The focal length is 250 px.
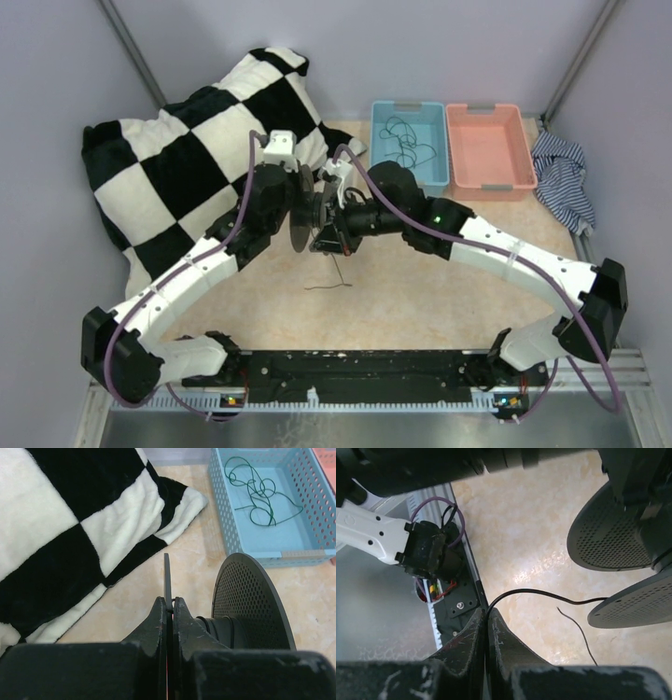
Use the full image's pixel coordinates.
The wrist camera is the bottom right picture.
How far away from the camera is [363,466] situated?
92 millimetres

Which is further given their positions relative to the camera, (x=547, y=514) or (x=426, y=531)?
(x=547, y=514)

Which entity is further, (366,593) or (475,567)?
(366,593)

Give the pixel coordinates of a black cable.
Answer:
(539, 592)

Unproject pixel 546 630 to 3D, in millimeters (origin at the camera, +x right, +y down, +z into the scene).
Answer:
(67, 90, 403)

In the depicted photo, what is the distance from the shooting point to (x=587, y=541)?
0.623 feet

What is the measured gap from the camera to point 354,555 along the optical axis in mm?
684

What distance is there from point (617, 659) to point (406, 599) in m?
0.426

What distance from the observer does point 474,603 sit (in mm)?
465

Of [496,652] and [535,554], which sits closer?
[496,652]

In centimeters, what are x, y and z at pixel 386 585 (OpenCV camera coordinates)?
(-28.0, 2.9, 59.4)

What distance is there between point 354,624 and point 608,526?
2.099ft

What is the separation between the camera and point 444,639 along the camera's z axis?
478mm

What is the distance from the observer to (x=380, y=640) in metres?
0.556

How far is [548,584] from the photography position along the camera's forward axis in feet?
1.383

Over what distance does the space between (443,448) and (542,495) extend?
1.318 feet

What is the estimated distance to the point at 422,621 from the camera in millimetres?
516

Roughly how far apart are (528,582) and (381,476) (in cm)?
35.7
